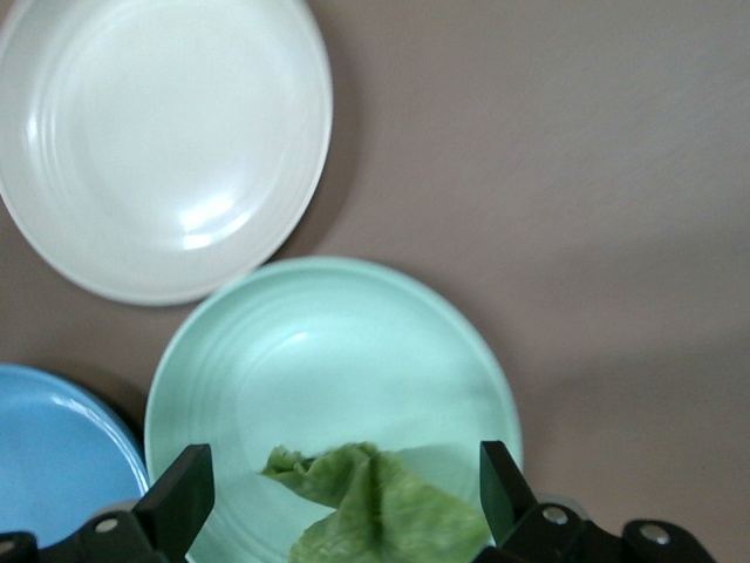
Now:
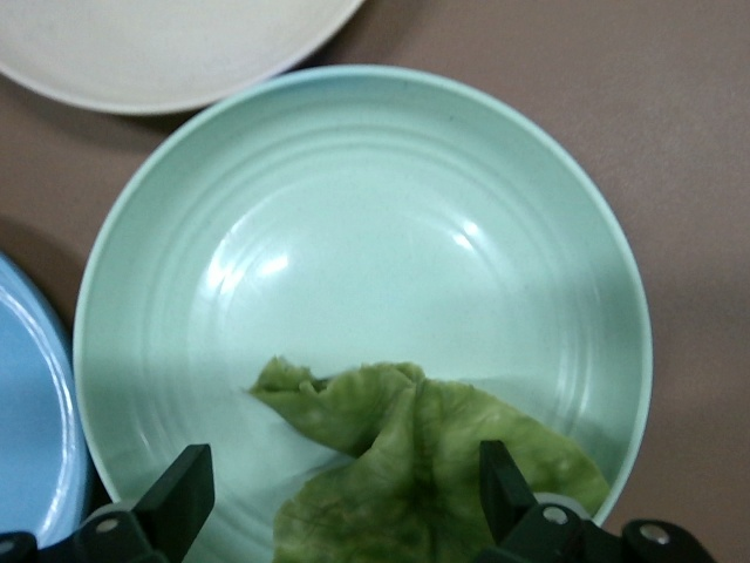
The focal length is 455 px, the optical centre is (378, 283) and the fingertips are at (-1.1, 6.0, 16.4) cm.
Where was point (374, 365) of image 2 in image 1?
[342, 447]
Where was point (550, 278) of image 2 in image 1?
[452, 378]
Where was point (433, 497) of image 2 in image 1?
[385, 534]
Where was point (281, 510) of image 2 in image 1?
[291, 550]
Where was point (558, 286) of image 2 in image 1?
[458, 383]
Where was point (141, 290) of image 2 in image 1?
[184, 408]
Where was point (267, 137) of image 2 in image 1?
[253, 303]
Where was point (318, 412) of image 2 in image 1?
[308, 483]
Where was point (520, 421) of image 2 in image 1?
[425, 487]
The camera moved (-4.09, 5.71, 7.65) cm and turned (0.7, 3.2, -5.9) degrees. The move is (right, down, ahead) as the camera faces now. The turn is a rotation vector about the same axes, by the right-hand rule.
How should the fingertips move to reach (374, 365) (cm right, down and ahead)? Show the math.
In image 1: (342, 447)
Lens distortion: small
With the camera's turn undone = (342, 447) rotated by (-0.7, -3.2, 5.9) degrees = (299, 449)
Disparity in y = 449 - 365 = 84 px
Pixels from centre = 449 - 283 = 166 px
Depth = (focal length × move down - pixels from centre × move ahead) / disparity = (455 × 5.71 - 166 × 7.65) / 84 = (2598.05 - 1269.9) / 84 = 1328.15 / 84 = 15.8 cm
Right of the camera = (x - centre x) × depth / focal length = (374 - 378) × 15.8 / 455 = -0.1 cm
Down from the camera = (y - centre y) × depth / focal length = (365 - 283) × 15.8 / 455 = 2.8 cm
Offset = (right, down, depth) - fingertips = (-0.1, 2.8, 15.8) - (-1.1, 6.0, 16.4) = (1.0, -3.2, -0.6) cm
Between the fingers? no
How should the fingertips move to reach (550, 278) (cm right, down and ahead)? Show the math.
In image 1: (452, 378)
Lens distortion: small
With the camera's turn undone = (452, 378) rotated by (-0.7, -3.2, 5.9) degrees = (416, 389)
Disparity in x = 416 - 550 = -134 px
Pixels from centre = 416 - 378 = 38 px
Depth = (focal length × move right - pixels from centre × move ahead) / disparity = (455 × (-4.09) - 38 × 7.65) / (-134) = (-1860.95 - 290.7) / (-134) = -2151.65 / (-134) = 16.1 cm
Right of the camera = (x - centre x) × depth / focal length = (550 - 378) × 16.1 / 455 = 6.1 cm
Down from the camera = (y - centre y) × depth / focal length = (278 - 283) × 16.1 / 455 = -0.2 cm
Offset = (right, down, depth) - fingertips = (6.1, -0.2, 16.1) - (-1.1, 6.0, 16.4) = (7.2, -6.2, -0.3) cm
Between the fingers? no
